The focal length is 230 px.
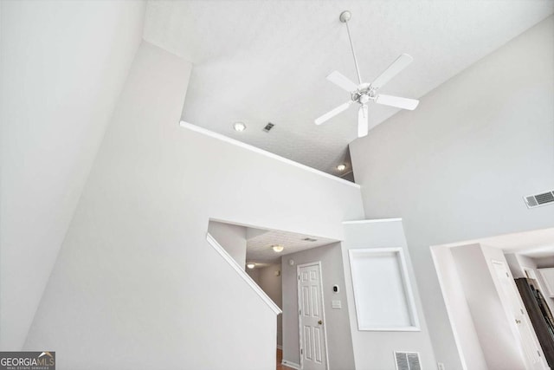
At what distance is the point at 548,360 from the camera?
466 cm

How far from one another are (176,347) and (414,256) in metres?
3.91

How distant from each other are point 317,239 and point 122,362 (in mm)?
3193

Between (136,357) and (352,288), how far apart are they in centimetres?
342

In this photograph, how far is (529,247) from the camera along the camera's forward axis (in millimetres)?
5016

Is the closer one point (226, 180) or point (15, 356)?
point (15, 356)

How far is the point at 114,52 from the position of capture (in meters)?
2.23

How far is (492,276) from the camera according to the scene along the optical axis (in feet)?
14.5

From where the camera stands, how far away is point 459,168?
385 cm

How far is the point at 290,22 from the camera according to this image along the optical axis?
10.9 ft

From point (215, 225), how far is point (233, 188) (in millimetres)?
945

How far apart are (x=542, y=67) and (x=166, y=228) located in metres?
5.52

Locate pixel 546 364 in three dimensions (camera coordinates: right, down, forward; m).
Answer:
(5.42, 3.60, 4.63)

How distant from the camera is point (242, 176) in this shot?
3602mm

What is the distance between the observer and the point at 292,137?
5.71 metres

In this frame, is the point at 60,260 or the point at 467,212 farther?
the point at 467,212

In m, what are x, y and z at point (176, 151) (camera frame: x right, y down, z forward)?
(-1.35, -0.45, 3.08)

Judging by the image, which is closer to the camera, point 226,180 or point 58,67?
point 58,67

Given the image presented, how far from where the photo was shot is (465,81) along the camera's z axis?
4051 mm

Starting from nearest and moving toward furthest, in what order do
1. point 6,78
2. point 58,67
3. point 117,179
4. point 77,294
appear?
point 6,78
point 58,67
point 77,294
point 117,179

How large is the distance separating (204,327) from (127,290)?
0.87m

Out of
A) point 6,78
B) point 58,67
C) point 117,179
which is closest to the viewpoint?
point 6,78

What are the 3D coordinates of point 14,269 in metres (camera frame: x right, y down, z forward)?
(-1.60, 0.51, 1.40)
